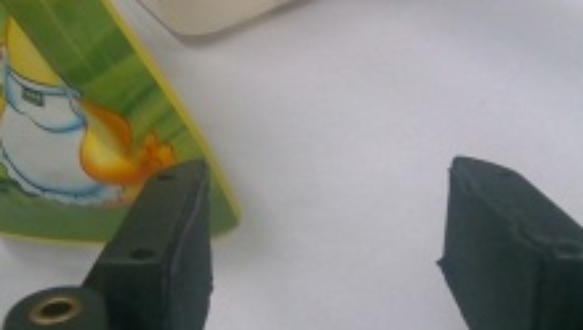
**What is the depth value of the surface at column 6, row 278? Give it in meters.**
0.211 m.

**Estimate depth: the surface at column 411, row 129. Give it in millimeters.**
247 mm.

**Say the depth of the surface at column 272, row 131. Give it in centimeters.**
25.4 cm.

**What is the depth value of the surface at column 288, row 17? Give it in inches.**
12.7 in.

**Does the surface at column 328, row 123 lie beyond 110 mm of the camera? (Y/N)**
Y.

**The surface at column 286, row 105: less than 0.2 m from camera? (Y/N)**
N.

